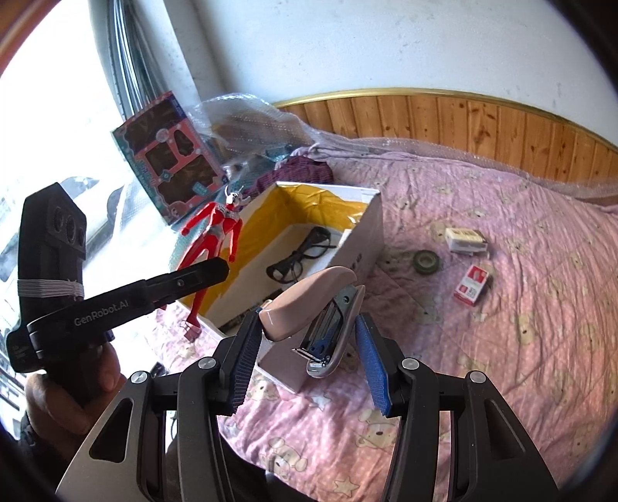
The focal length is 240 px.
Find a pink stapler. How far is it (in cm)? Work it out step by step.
Position in the image: (309, 297)
Edge pixels: (289, 287), (349, 338)
Size in the image = sqrt((349 - 289)^2 + (338 - 287)^2) = 79 px
Actual size ≈ 4.1 cm
Distance from the camera = focal length * actual size / size in the image = 240 * 4.1 / 79 = 12.5 cm
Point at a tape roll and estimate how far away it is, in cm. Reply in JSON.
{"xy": [427, 262], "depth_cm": 37.8}
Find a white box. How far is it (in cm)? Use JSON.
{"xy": [466, 239], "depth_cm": 34.3}
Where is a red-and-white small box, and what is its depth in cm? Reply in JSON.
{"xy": [472, 285], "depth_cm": 30.5}
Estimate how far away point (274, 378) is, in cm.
23.8
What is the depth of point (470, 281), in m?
0.311
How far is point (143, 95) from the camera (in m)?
0.692
